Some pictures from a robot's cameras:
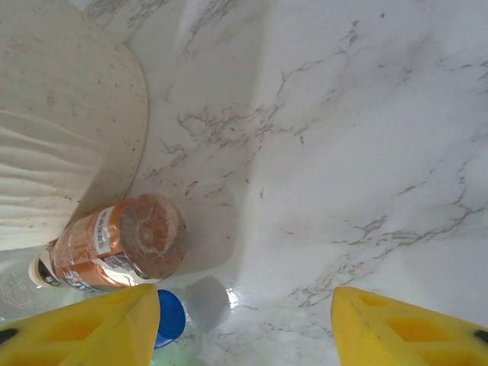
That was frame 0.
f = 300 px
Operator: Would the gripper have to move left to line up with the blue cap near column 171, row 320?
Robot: yes
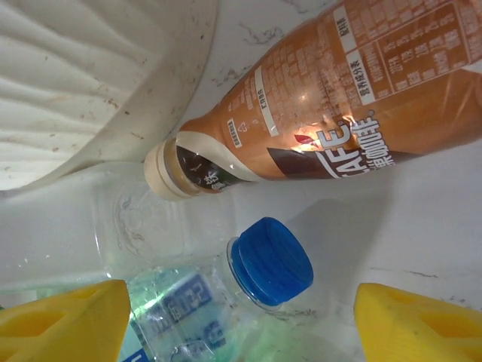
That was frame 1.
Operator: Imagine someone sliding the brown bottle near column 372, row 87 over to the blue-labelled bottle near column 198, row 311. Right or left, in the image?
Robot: left
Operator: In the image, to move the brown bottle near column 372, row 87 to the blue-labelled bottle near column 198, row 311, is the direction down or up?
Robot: down
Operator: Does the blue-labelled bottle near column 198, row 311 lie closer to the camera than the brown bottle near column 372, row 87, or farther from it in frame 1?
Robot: farther
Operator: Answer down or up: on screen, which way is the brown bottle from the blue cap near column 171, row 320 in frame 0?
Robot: up
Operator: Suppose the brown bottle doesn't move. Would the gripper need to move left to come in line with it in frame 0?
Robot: yes
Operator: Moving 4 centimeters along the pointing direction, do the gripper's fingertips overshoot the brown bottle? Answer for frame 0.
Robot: no
